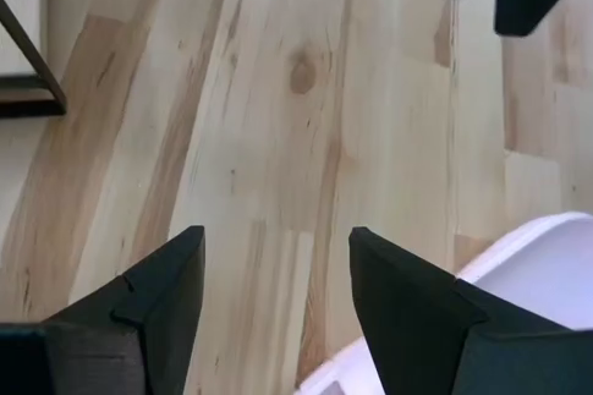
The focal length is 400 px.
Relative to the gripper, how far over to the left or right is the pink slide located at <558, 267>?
185 millimetres right.
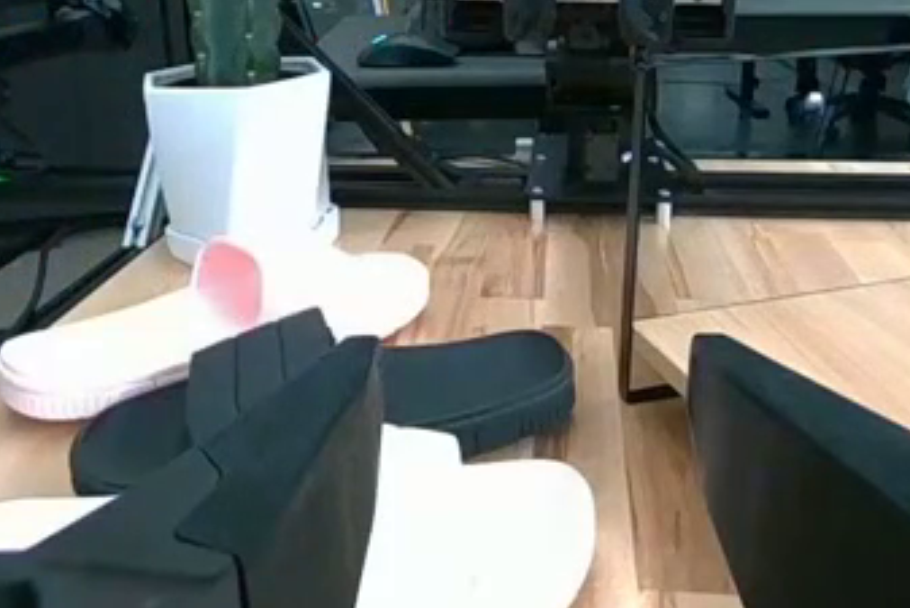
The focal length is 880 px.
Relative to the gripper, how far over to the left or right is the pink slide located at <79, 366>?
216 millimetres left.
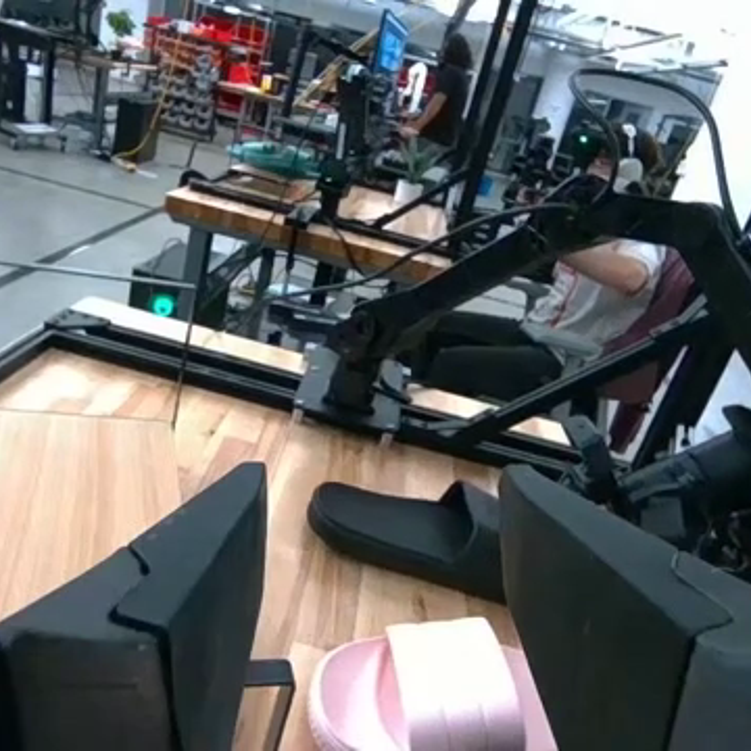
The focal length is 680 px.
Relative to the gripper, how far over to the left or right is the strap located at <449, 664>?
64 millimetres right.
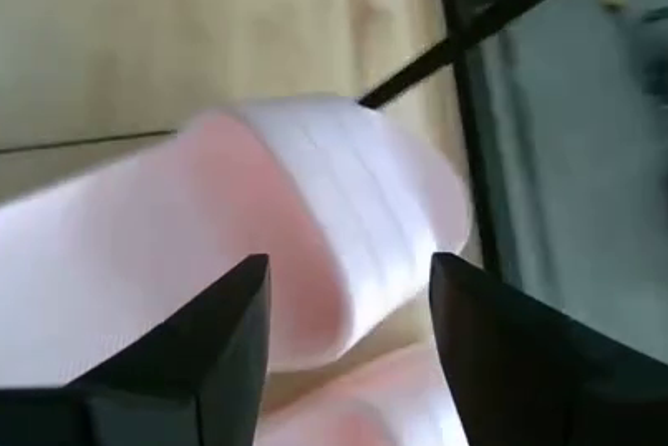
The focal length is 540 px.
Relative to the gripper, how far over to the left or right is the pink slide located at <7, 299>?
94 millimetres left.
